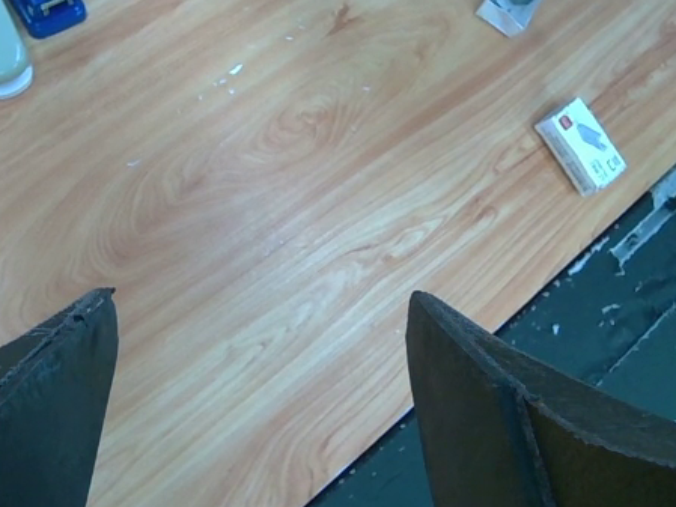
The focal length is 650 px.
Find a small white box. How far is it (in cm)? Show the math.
Location: (571, 130)
Opposite edges: (557, 110), (608, 184)
Span in pixels = sqrt((608 - 557)^2 + (184 - 110)^2) = 90 px
Real span: about 5.5 cm
Distance = focal length * real span / span in pixels = 650 * 5.5 / 90 = 39.7 cm
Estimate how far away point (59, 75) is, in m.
0.341
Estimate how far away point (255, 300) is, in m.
0.351
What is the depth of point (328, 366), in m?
0.356
